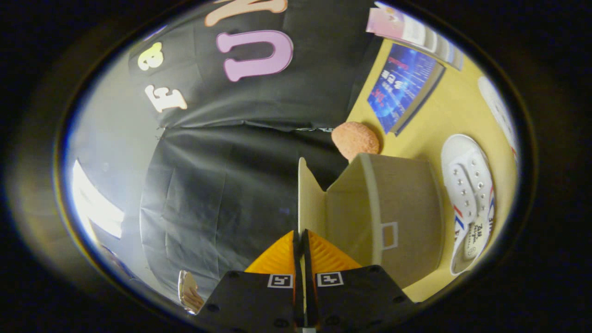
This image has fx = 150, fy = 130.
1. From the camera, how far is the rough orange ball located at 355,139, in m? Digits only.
0.400
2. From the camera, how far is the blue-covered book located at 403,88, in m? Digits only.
0.219
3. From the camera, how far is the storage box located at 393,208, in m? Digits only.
0.163
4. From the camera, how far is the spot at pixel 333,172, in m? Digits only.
0.748
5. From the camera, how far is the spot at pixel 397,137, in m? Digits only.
0.321
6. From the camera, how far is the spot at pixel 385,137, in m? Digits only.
0.381
